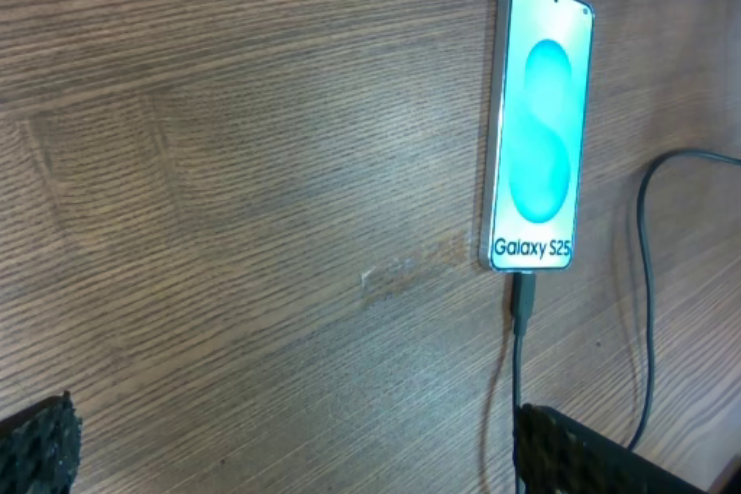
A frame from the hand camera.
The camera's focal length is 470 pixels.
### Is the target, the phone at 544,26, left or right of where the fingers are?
right

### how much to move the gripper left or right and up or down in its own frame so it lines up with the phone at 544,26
right 12.0 centimeters, up 7.4 centimeters

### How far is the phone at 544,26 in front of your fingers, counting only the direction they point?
19.0 centimeters

